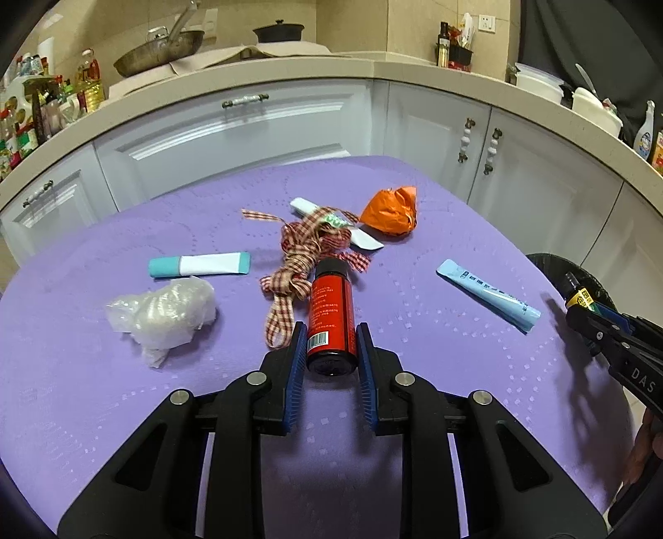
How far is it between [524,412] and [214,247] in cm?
27.1

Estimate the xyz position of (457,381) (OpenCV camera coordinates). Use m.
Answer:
(0.073, 0.066, 0.127)

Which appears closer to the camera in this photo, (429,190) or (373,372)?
(373,372)

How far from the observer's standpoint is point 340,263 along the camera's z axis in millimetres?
153

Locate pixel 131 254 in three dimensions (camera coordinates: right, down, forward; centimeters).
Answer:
(-21.2, -1.4, 20.7)

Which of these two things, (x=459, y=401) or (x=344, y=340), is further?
(x=344, y=340)

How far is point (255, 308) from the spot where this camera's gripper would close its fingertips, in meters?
0.064

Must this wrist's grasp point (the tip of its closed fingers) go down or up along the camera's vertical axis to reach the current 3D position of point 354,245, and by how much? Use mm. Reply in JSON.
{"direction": "up", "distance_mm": 53}

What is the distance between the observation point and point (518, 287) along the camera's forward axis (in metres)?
0.178

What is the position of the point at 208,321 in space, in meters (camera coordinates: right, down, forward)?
(-0.082, 0.035, 0.152)

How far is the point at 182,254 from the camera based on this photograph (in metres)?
0.207

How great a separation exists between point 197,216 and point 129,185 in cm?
44.4

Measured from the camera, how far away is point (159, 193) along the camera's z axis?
53.0 centimetres

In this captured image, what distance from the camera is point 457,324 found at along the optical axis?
0.154m

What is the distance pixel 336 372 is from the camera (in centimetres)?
11.8

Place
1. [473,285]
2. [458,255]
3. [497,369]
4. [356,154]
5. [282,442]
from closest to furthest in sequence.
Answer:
1. [282,442]
2. [497,369]
3. [473,285]
4. [458,255]
5. [356,154]

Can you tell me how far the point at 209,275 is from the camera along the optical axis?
187 millimetres

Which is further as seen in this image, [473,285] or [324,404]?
[473,285]

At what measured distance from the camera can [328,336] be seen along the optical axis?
4.48 inches

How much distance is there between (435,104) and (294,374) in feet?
2.323

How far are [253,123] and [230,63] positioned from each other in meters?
0.191

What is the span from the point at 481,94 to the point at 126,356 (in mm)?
707

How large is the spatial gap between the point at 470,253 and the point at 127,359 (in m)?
0.291

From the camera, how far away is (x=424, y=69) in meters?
0.477

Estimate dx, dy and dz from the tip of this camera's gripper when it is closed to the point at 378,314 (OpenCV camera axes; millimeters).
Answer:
(30, -5, 33)

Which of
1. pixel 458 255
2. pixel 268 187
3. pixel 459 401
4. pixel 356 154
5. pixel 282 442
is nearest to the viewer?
pixel 459 401

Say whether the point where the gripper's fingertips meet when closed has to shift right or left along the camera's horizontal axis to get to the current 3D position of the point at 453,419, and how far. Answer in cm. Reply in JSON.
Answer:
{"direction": "right", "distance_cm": 3.8}
